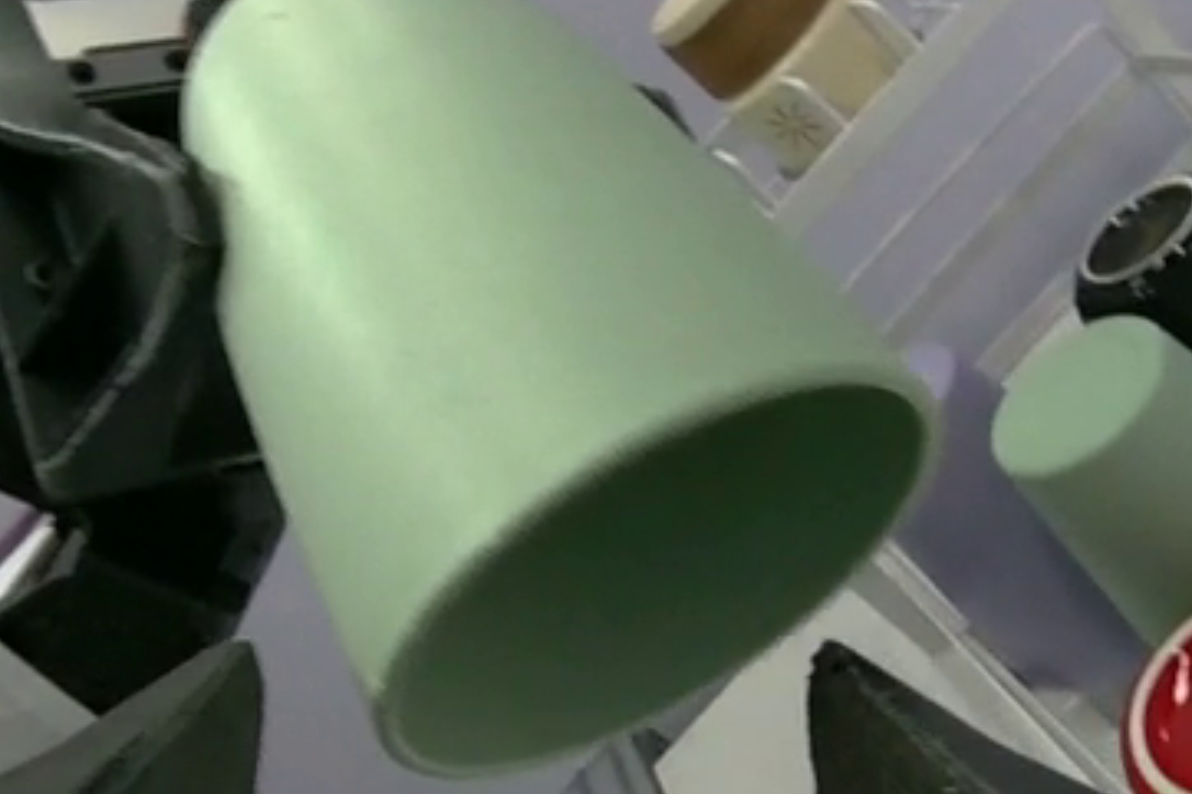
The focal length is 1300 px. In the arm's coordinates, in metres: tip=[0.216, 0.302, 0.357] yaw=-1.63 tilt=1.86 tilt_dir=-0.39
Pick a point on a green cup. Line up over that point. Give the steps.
Green cup: at (584, 436)
Going straight down, the gripper lands at: (527, 653)
Error right in the picture ≈ 0.026 m
Error up in the picture ≈ -0.007 m (measured in the arm's xy plane; from this camera angle, the point appears above the landing spot)
Picture right, in the arm's axes = (cos(yaw), sin(yaw)) = (cos(-1.63), sin(-1.63)) = (-0.059, -0.998)
Picture up, in the arm's axes = (-sin(yaw), cos(yaw)) = (0.998, -0.059)
Move = error right × picture right + error up × picture up = 0.026 × (-0.059, -0.998) + (-0.007) × (0.998, -0.059) = (-0.009, -0.026) m
Target = tip + move = (0.216, 0.302) + (-0.009, -0.026) = (0.207, 0.276) m
Distance to move = √((-0.009)² + (-0.026)²) = 0.028 m
Already lined up (within 0.02 m)? 0.028 ≥ 0.02, so no
